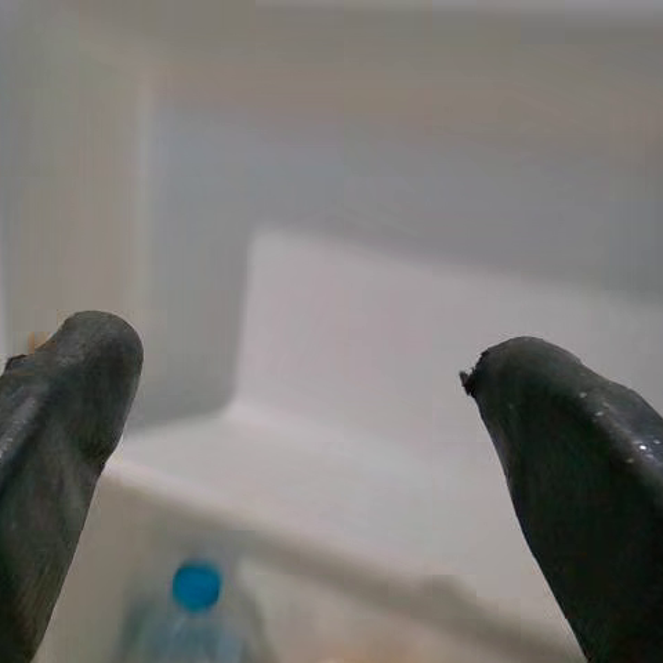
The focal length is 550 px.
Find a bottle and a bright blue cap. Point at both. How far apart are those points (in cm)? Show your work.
Bottle: at (180, 627), depth ~ 33.7 cm
Bright blue cap: at (198, 579), depth ~ 33.0 cm
Offset in the image plane ~ 3.5 cm
Depth offset = 33.7 - 33.0 = 0.7 cm
Total distance = sqrt(offset in the image plane**2 + depth offset**2) = sqrt(3.5**2 + 0.7**2) = 3.6 cm
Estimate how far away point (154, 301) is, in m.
0.28
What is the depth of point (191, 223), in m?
0.27
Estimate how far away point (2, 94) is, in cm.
19.5
